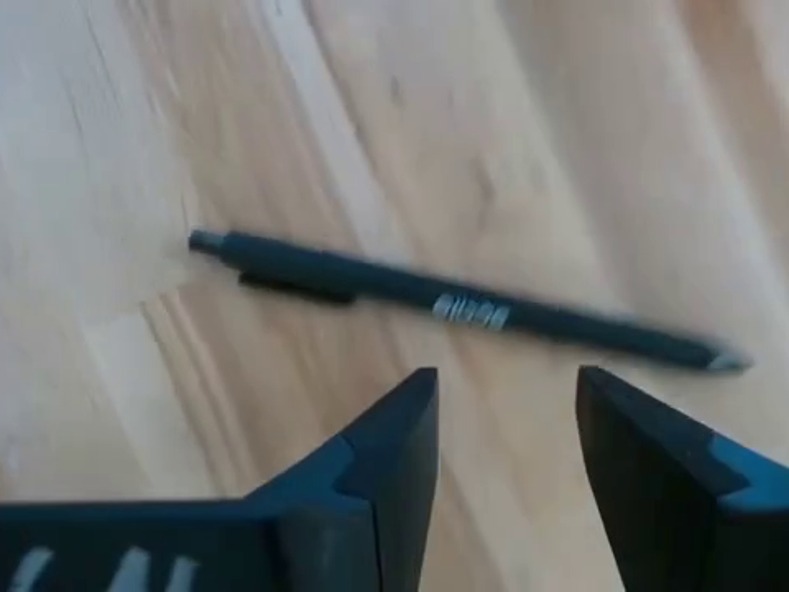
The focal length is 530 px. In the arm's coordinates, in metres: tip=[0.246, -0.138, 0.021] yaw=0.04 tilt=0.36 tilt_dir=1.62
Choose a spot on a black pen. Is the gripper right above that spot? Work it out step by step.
Black pen: pixel (462, 308)
Spot straight below the gripper: (503, 364)
Gap right in the image ≈ -0.011 m
Gap up in the image ≈ 0.015 m
Image right, in the arm's axes = (cos(yaw), sin(yaw)) = (cos(0.04), sin(0.04)) = (0.999, 0.040)
Image up, in the arm's axes = (-sin(yaw), cos(yaw)) = (-0.040, 0.999)
Move = gap right × image right + gap up × image up = -0.011 × (0.999, 0.040) + 0.015 × (-0.040, 0.999) = (-0.012, 0.015) m
Goal = tip + move = (0.246, -0.138) + (-0.012, 0.015) = (0.234, -0.123) m
Length of the move = √((-0.012)² + 0.015²) = 0.019 m
Lined up (within 0.02 m)? 0.019 < 0.02, so yes
